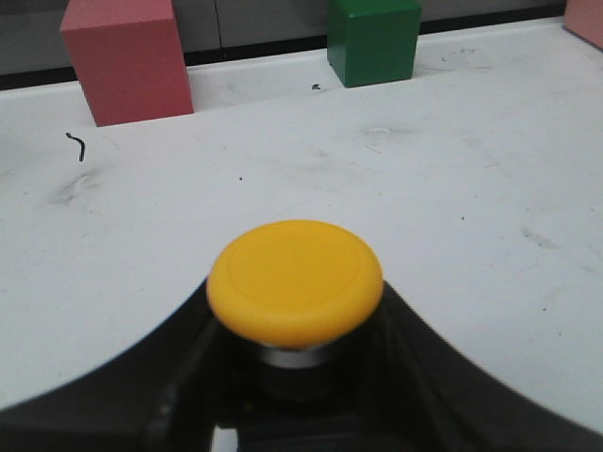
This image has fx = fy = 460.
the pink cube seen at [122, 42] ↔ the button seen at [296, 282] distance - 215 mm
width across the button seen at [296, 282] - 38 mm
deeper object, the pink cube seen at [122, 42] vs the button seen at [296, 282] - the pink cube
